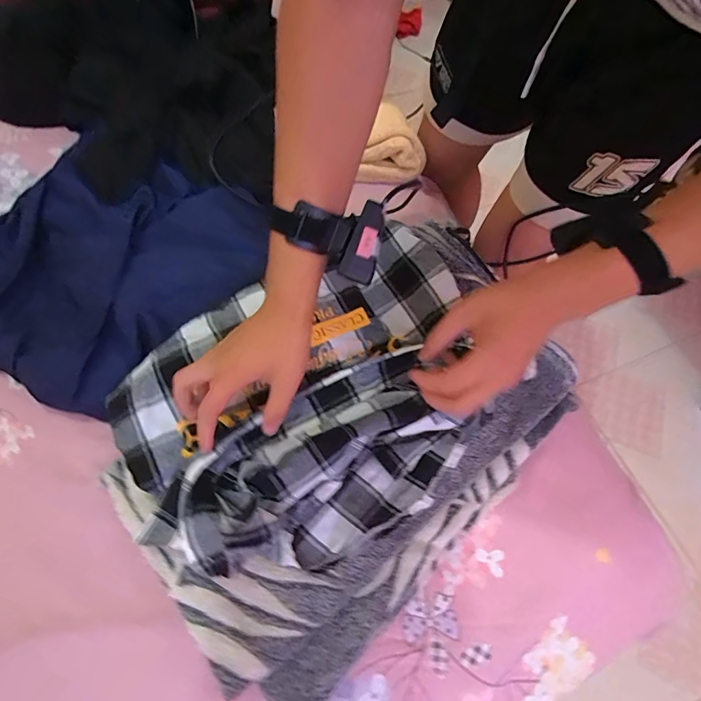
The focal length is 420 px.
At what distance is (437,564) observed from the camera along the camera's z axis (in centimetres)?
45.5

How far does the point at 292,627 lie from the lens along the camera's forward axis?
1.291ft

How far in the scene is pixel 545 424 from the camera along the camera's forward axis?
18.83 inches

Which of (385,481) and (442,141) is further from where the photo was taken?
(442,141)

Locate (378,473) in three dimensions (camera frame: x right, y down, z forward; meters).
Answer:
(0.030, 0.132, 0.456)

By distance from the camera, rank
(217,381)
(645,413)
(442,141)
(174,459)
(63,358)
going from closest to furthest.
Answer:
1. (217,381)
2. (174,459)
3. (63,358)
4. (442,141)
5. (645,413)

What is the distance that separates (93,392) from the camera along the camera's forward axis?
1.641 feet

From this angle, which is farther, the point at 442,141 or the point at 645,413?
the point at 645,413

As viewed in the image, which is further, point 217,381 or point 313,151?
point 217,381

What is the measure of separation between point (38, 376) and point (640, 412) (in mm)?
1184

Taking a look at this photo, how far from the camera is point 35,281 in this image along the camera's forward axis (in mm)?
555

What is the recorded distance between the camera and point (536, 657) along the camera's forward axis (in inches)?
17.94

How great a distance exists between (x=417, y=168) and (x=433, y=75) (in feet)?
0.410

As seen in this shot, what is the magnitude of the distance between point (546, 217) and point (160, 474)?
53.6 cm

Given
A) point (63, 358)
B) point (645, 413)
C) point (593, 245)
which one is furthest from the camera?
point (645, 413)

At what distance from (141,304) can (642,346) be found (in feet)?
3.734

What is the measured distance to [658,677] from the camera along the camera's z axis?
778 mm

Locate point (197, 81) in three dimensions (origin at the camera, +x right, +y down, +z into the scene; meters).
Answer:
(-0.230, -0.404, 0.639)

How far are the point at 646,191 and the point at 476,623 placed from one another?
0.521 m

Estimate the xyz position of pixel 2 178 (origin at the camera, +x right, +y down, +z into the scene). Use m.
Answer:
(-0.540, -0.267, 0.659)

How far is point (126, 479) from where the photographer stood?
17.77 inches

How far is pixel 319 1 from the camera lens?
29.2 cm

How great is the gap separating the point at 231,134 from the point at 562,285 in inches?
21.02
